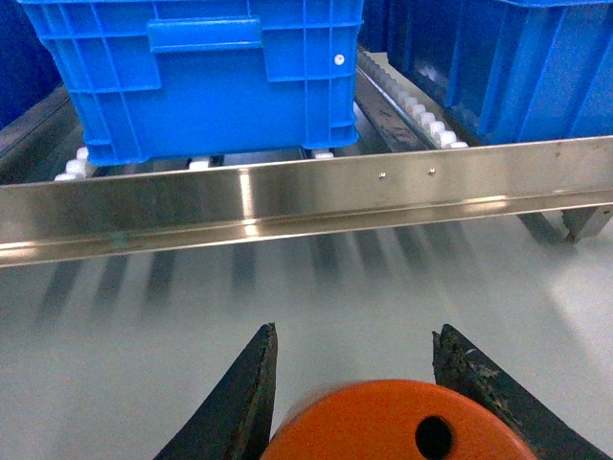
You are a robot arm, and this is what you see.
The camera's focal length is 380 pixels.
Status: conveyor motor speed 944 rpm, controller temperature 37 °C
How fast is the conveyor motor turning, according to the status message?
The conveyor motor is turning at 944 rpm.
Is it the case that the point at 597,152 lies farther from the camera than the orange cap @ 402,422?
yes
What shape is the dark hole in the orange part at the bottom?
Round
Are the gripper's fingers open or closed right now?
The gripper's fingers are open.
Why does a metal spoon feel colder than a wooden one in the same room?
Metal conducts heat away from your hand faster than wood does.
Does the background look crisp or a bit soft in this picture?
A bit soft
